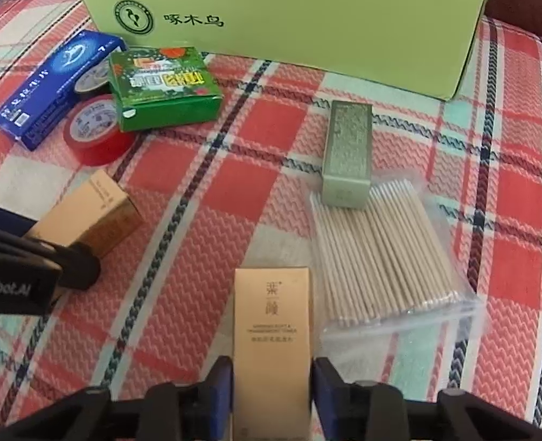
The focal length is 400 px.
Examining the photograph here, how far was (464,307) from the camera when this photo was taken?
6.85 inches

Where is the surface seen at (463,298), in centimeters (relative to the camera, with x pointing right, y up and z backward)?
(9.3, -3.6, -17.5)

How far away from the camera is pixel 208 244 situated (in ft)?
0.653

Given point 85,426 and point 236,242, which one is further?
point 236,242

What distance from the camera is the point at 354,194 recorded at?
0.190 metres

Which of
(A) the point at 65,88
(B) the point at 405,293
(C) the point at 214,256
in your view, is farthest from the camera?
(A) the point at 65,88

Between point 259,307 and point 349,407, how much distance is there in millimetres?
58

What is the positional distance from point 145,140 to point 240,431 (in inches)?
7.17

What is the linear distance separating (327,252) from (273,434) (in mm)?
94

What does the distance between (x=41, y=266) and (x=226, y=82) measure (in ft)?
0.611

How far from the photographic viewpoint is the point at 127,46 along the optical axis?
28.5cm

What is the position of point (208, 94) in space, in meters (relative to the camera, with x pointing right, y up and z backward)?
(-0.036, 0.074, -0.225)

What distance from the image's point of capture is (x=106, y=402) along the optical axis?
7.7 centimetres

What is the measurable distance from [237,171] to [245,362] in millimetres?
117

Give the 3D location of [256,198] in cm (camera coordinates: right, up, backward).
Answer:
(-0.8, 1.2, -21.2)

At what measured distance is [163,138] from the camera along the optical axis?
0.780 feet

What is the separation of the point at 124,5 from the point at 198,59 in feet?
0.263

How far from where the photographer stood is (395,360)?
0.543 ft

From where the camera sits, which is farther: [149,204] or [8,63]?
[8,63]

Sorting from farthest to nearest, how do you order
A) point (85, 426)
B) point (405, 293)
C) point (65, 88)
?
point (65, 88) > point (405, 293) > point (85, 426)

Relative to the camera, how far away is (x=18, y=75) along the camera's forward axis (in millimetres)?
302

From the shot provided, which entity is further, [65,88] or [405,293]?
[65,88]

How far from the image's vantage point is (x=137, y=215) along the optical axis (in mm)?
202
